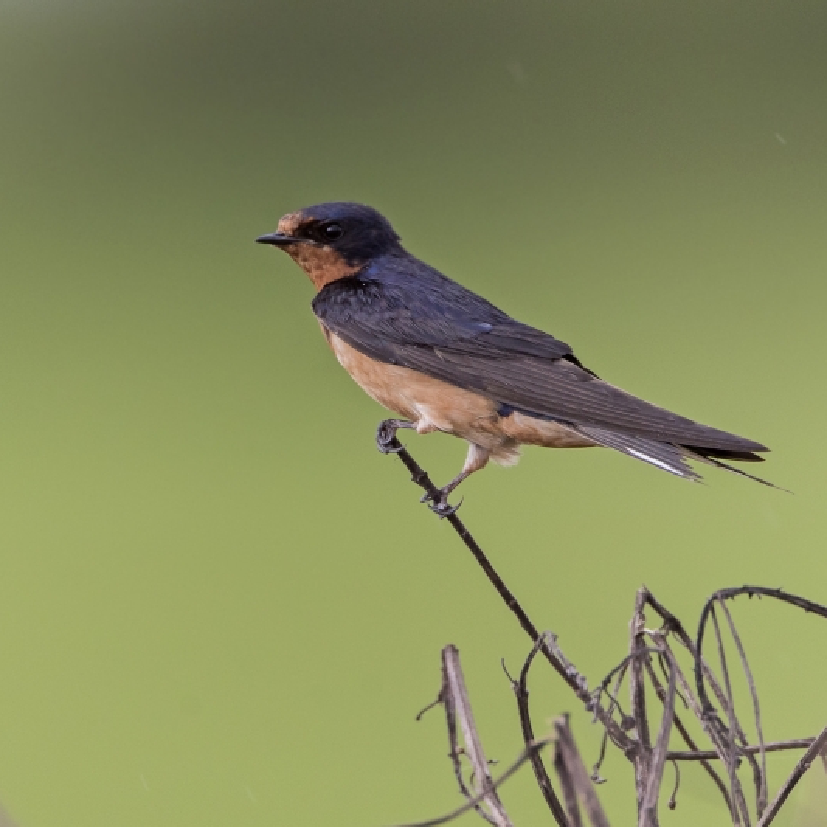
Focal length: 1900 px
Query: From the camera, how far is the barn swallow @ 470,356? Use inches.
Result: 21.2
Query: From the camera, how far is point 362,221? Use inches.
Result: 23.2
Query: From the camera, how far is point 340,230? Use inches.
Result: 23.2
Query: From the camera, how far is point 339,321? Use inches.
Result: 22.1
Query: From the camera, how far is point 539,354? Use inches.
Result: 21.2
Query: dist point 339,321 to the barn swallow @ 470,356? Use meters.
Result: 0.045
